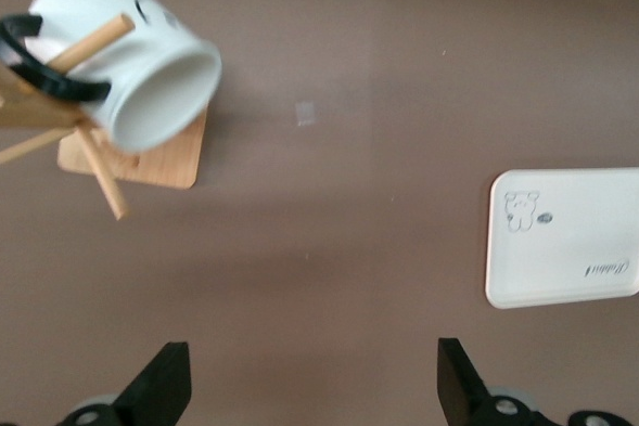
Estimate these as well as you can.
Under 10 cm from my fingertips to the cup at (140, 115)? Reply YES or NO.
Answer: NO
how to center the jaws on the black loop handle at (12, 28)? left or right, up or down, how much
Answer in centimetres.
Answer: 16.9 cm to the left / 14.4 cm up
Tool tip moves 3.9 cm along its heading. Still short of the black loop handle at (12, 28) afterwards? Reply YES or NO.
Answer: YES
